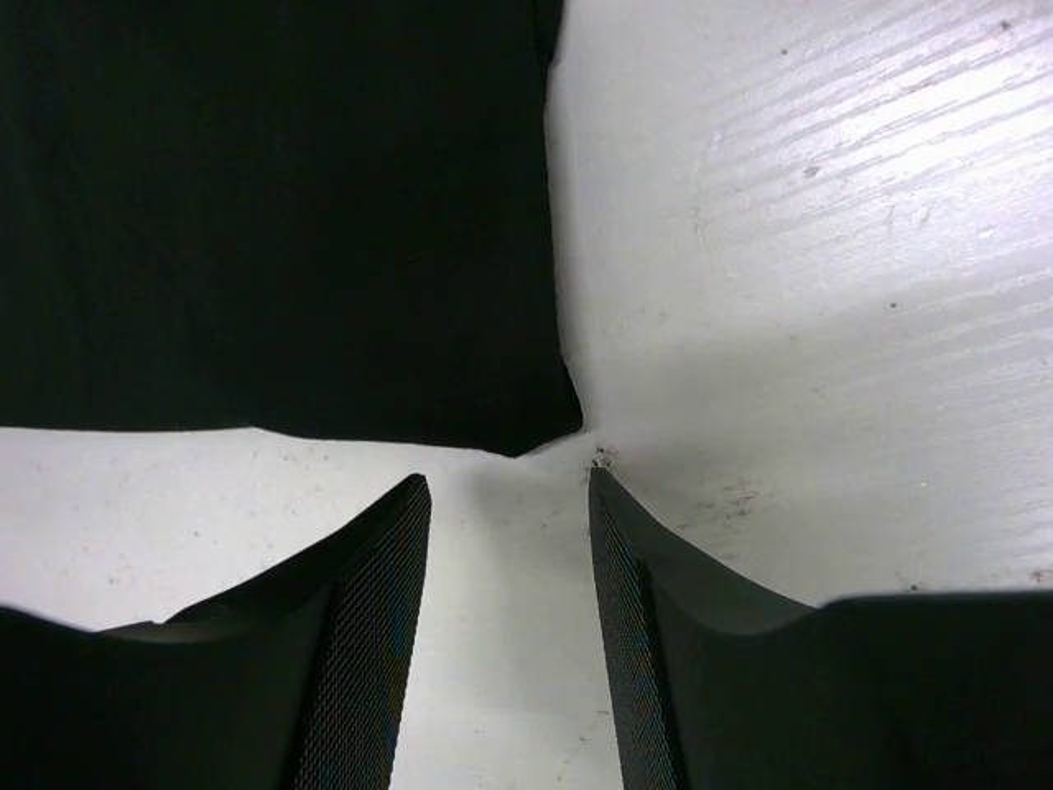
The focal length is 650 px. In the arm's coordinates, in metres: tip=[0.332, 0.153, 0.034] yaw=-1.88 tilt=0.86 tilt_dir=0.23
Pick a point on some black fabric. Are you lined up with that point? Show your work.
Black fabric: at (275, 204)
Where the gripper would land if lowered vertically: (541, 469)
Offset right in the image ≈ -0.080 m
Offset up in the image ≈ 0.069 m
Image right, in the arm's axes = (cos(yaw), sin(yaw)) = (cos(-1.88), sin(-1.88)) = (-0.304, -0.953)
Image up, in the arm's axes = (-sin(yaw), cos(yaw)) = (0.953, -0.304)
Move = offset right * image right + offset up * image up = -0.080 * (-0.304, -0.953) + 0.069 * (0.953, -0.304) = (0.090, 0.055) m
Target = tip + move = (0.332, 0.153) + (0.090, 0.055) = (0.422, 0.208) m
Length of the move = sqrt(0.090^2 + 0.055^2) = 0.105 m
Lined up (within 0.02 m)? 0.105 >= 0.02, so no
